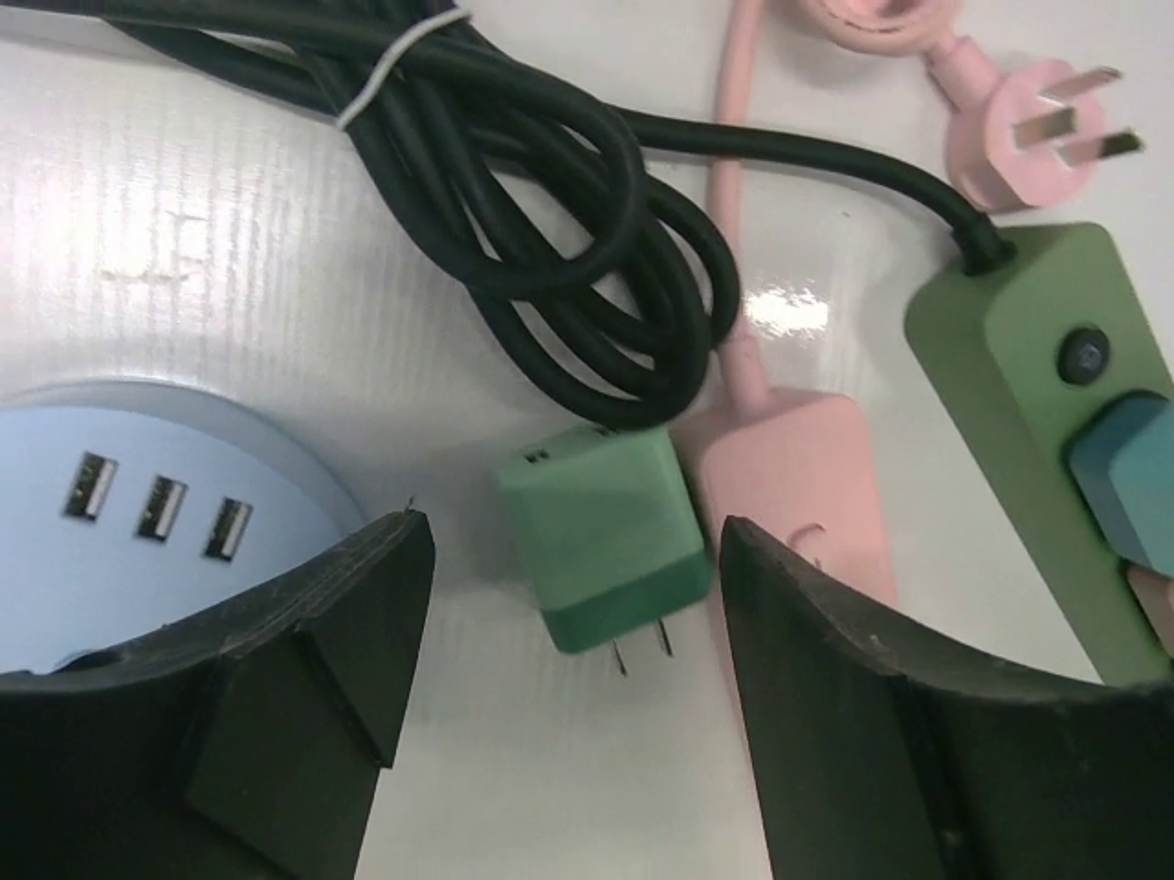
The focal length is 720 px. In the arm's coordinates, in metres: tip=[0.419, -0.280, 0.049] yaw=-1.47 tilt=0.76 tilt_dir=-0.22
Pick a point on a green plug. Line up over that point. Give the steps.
Green plug: at (597, 499)
Where the gripper would land: (566, 517)
Gap right in the picture ≈ 0.007 m
Gap up in the picture ≈ 0.004 m
Picture right, in the arm's axes = (cos(yaw), sin(yaw)) = (cos(-1.47), sin(-1.47)) = (0.101, -0.995)
Picture up, in the arm's axes = (-sin(yaw), cos(yaw)) = (0.995, 0.101)
Move = gap right × picture right + gap up × picture up = 0.007 × (0.101, -0.995) + 0.004 × (0.995, 0.101) = (0.005, -0.007) m
Target = tip + move = (0.419, -0.280) + (0.005, -0.007) = (0.424, -0.287) m
Length of the move = √(0.005² + (-0.007)²) = 0.009 m
Lined up to begin with (within 0.02 m)? 0.009 < 0.02, so yes
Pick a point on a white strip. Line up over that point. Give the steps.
White strip: at (417, 32)
Where the gripper would land: (566, 517)
Gap right in the picture ≈ -0.028 m
Gap up in the picture ≈ 0.091 m
Picture right, in the arm's axes = (cos(yaw), sin(yaw)) = (cos(-1.47), sin(-1.47)) = (0.101, -0.995)
Picture up, in the arm's axes = (-sin(yaw), cos(yaw)) = (0.995, 0.101)
Move = gap right × picture right + gap up × picture up = -0.028 × (0.101, -0.995) + 0.091 × (0.995, 0.101) = (0.088, 0.037) m
Target = tip + move = (0.419, -0.280) + (0.088, 0.037) = (0.507, -0.243) m
Length of the move = √(0.088² + 0.037²) = 0.095 m
Lined up to begin with (within 0.02 m)? 0.095 ≥ 0.02, so no
